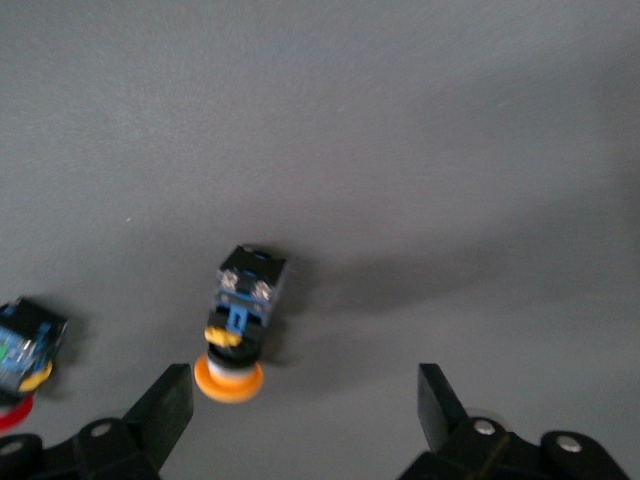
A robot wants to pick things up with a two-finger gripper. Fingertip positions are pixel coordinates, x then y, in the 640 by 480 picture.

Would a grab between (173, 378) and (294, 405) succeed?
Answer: No

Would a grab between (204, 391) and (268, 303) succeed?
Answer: No

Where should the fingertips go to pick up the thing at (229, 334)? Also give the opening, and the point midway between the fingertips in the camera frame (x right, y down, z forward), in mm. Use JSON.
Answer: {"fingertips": [[201, 306], [286, 326]], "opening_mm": 50, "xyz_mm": [-45, 43, 223]}

